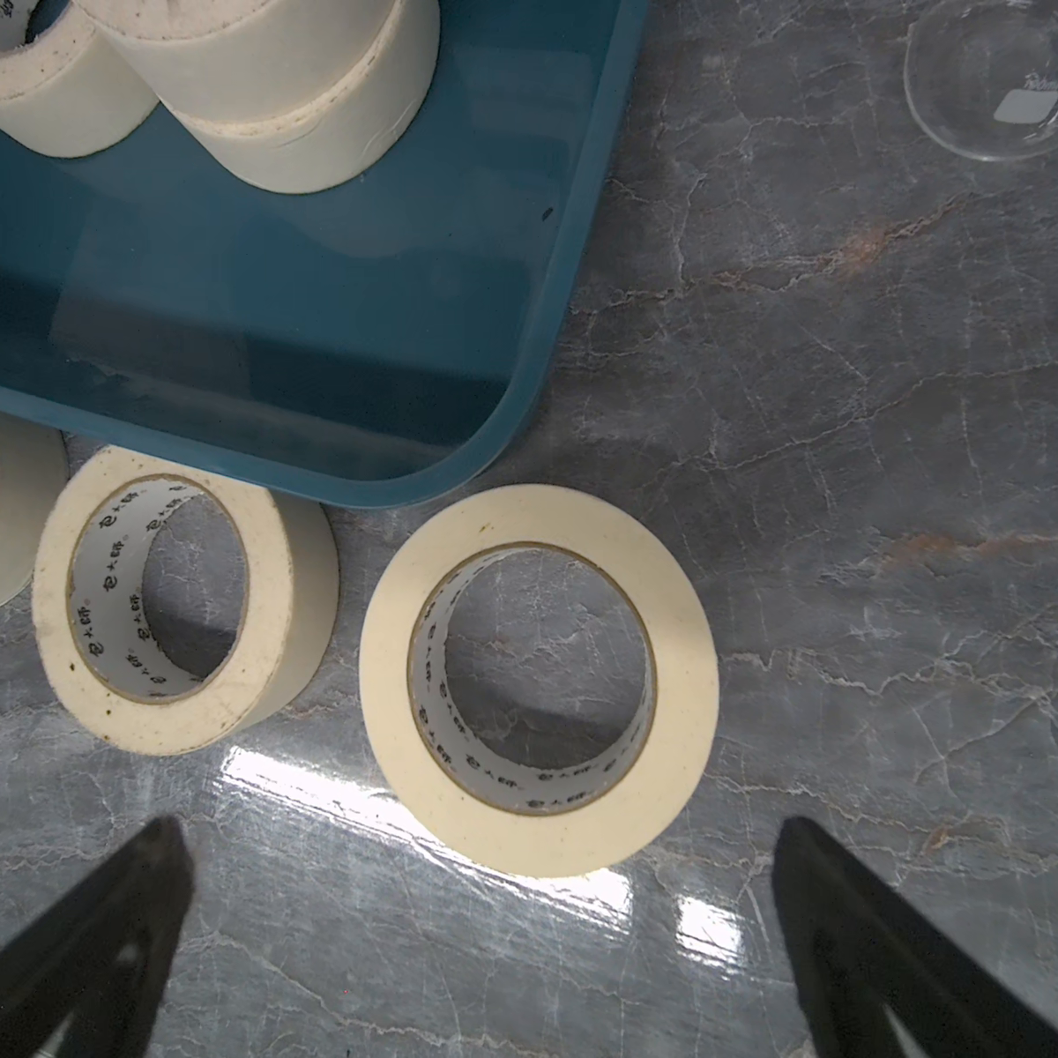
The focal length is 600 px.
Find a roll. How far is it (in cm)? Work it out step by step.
Pixel: (141, 703)
Endpoints: (36, 575), (323, 654)
Apparent span = sqrt((323 - 36)**2 + (654 - 575)**2) = 298 px
Real span ~ 11.9 cm
Depth = focal length * real span / apparent span = 600 * 11.9 / 298 = 24.0 cm
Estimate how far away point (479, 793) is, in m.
0.192
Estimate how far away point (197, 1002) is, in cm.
24.8
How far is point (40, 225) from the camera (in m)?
0.290
